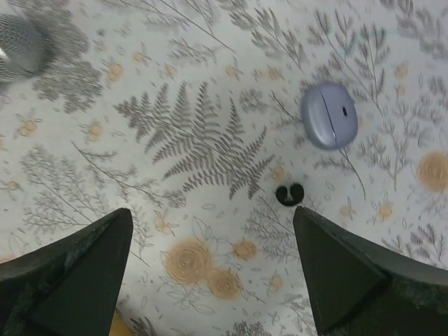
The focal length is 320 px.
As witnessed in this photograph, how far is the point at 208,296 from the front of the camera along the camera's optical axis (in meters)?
0.31

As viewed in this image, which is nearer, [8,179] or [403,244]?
[8,179]

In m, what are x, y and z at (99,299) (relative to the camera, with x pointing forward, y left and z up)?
(0.105, 0.042, -0.045)

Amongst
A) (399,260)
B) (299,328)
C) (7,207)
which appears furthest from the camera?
(299,328)

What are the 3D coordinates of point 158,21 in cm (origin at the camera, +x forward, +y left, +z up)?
(30.3, 6.3, 13.9)

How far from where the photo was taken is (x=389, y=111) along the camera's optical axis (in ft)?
1.06

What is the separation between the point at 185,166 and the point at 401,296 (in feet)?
0.83

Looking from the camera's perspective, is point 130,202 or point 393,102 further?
point 393,102

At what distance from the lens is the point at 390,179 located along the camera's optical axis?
32.5 cm

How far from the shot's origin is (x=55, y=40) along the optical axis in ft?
0.96

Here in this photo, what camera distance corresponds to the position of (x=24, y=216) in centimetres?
29.1

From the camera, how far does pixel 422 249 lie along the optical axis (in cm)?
32.8

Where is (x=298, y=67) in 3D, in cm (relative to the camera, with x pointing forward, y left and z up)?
(31.6, -7.2, 9.9)

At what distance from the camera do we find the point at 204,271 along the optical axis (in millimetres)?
307

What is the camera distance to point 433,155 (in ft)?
1.08

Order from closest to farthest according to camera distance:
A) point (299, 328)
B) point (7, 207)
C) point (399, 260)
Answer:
point (399, 260), point (7, 207), point (299, 328)

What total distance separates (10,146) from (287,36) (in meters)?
0.28

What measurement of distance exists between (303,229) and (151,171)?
198 millimetres

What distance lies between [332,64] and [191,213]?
0.20 meters

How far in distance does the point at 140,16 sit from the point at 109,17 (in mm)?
29

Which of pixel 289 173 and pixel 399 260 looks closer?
pixel 399 260

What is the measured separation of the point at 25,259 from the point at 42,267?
0.037 feet

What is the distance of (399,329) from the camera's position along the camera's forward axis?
0.07 metres
